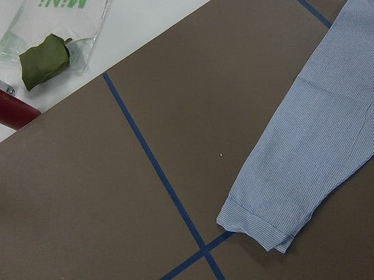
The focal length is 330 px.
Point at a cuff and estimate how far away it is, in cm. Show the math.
Pixel: (260, 227)
Opposite edges: (221, 209), (286, 248)
Size in the image = sqrt((286 - 221)^2 + (248 - 209)^2) = 76 px
Real size ≈ 11.1 cm
Depth = focal length * real size / size in the image = 330 * 11.1 / 76 = 48.2 cm
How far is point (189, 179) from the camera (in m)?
0.550
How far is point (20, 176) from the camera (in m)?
0.618
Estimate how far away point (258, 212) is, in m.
0.505
